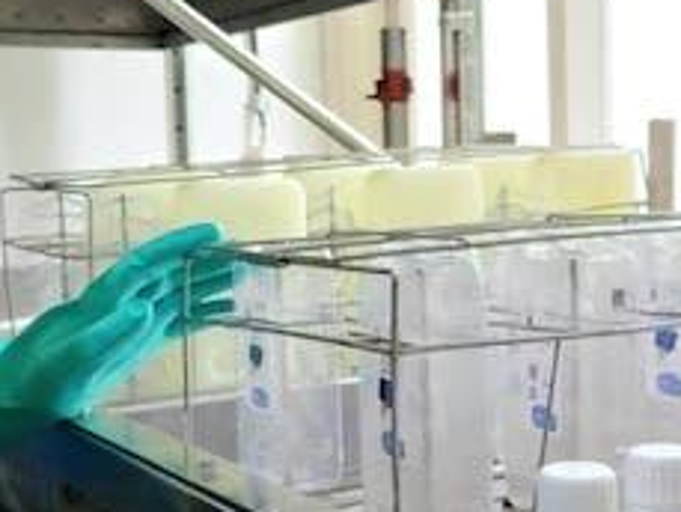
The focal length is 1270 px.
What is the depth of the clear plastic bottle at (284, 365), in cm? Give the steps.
Opposite edges: (291, 266), (291, 490)
Real size ≈ 18.2 cm
Apparent size = 490 − 266 = 224 px
Distance from the camera = focal length × real size ÷ apparent size = 1270 × 18.2 ÷ 224 = 103.2 cm
